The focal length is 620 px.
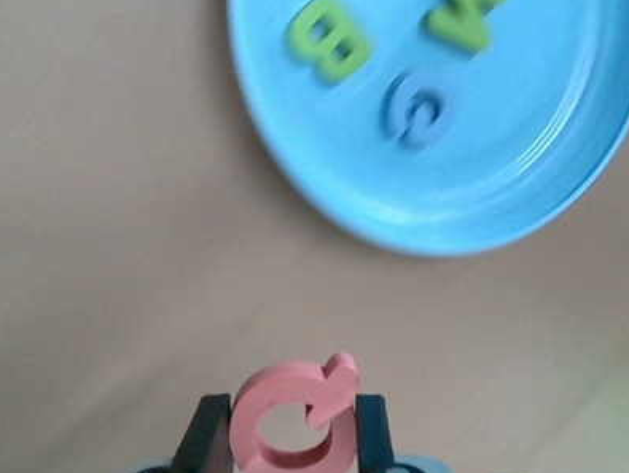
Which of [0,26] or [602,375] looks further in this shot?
[602,375]

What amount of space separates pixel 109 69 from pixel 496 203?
170mm

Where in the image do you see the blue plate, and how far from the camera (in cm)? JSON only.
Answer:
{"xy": [535, 147], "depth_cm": 27.9}

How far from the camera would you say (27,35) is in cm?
20.8

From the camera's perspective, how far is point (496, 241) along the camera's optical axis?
10.37 inches

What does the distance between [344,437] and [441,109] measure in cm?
15.2

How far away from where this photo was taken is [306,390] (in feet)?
0.486

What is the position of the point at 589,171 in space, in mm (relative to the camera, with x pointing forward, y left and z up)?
(276, -126, 30)

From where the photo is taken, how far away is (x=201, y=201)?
0.242 m

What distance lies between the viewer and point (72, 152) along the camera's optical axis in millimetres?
222

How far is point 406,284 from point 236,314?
80mm

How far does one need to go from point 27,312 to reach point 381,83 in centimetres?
16.2

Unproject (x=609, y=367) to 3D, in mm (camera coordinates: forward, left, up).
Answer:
(347, -167, -74)

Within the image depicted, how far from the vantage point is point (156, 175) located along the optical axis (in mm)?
234

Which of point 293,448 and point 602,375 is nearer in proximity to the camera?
point 293,448

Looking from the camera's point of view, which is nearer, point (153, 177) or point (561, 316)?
point (153, 177)

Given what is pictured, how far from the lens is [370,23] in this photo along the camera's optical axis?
241 mm

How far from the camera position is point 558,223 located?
30.8 centimetres
